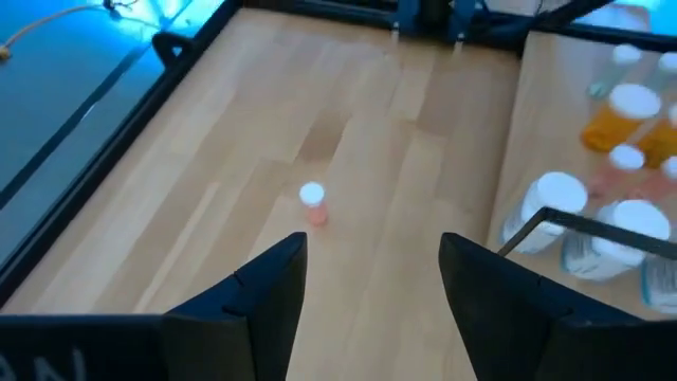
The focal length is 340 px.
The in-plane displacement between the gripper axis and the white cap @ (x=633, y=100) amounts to 11.4 in right and 1.1 in up.
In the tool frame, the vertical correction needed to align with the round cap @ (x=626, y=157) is 0.8 in down.
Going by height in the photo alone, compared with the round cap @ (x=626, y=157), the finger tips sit lower.
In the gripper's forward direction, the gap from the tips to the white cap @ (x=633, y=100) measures 10.5 in.
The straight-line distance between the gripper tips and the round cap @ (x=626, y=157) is 13.4 in.
